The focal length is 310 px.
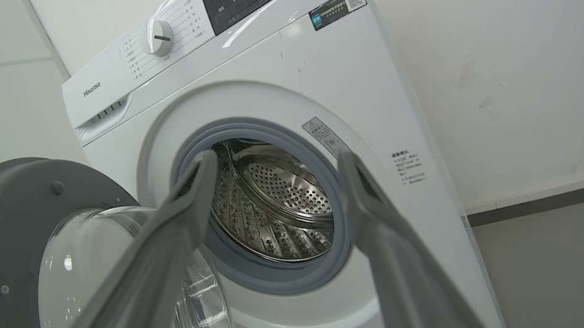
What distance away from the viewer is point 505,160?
3.025 feet

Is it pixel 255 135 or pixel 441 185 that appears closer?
pixel 441 185

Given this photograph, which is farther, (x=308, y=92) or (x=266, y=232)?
(x=266, y=232)

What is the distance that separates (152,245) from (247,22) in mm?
383

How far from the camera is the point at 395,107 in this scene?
376 millimetres

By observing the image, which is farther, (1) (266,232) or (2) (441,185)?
(1) (266,232)

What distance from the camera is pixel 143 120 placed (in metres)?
0.516

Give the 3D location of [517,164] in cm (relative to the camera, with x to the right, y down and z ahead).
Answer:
(64.6, 0.2, 91.6)

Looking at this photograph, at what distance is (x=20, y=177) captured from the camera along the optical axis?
12.28 inches

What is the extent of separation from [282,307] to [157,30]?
537 millimetres

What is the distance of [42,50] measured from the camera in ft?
3.946

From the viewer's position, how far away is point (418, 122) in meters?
0.376

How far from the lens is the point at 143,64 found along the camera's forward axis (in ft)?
1.573

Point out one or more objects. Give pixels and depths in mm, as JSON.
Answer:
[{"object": "dial", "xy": [160, 36], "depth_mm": 433}]

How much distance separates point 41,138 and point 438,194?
4.393 ft

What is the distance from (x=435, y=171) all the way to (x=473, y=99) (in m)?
0.620

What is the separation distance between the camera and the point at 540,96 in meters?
0.827

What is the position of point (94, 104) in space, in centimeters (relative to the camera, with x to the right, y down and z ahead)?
(-37.3, -11.3, 54.8)
